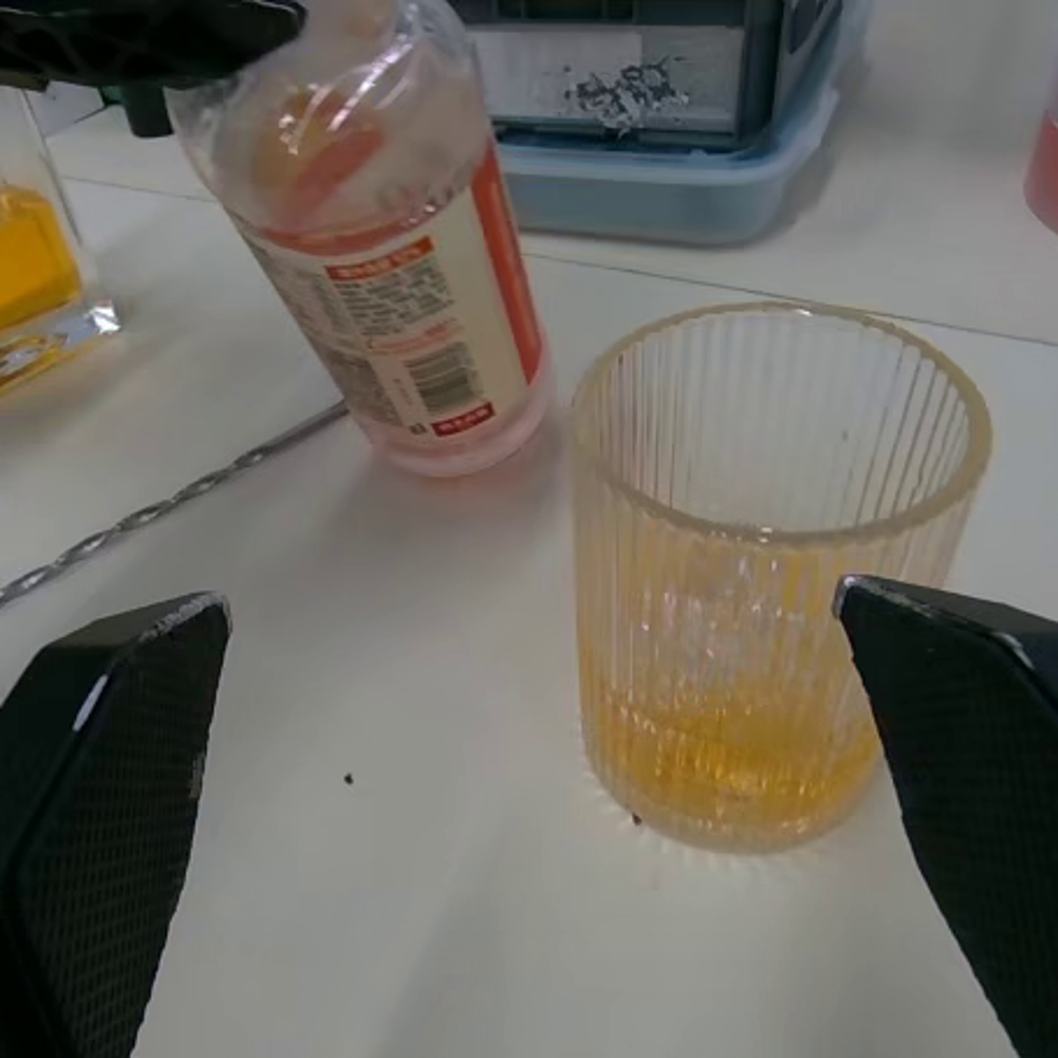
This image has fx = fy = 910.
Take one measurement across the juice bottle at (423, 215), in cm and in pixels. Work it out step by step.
Physical span ≈ 6.1 cm
Opposite edges: (284, 305), (499, 167)
Span in pixels = √((499 − 284)² + (305 − 167)²) = 255 px
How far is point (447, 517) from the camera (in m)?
0.281
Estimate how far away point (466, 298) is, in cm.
21.7
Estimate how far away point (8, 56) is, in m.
0.169
